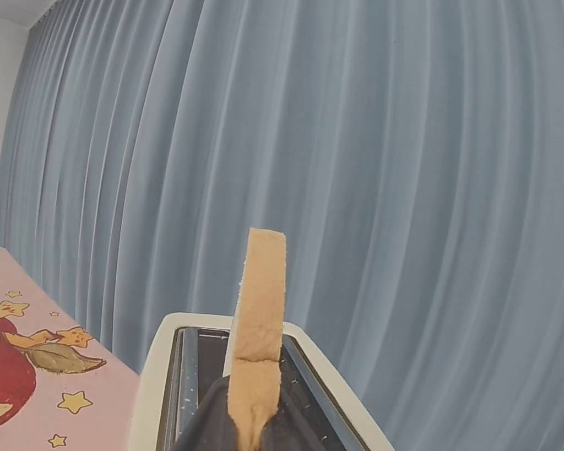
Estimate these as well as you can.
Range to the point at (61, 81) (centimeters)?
158.6cm.
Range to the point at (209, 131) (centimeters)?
96.7cm.
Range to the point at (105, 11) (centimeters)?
136.5cm.
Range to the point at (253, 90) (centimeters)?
86.8cm.
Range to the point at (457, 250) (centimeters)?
64.0cm.
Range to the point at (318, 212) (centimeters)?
74.7cm.
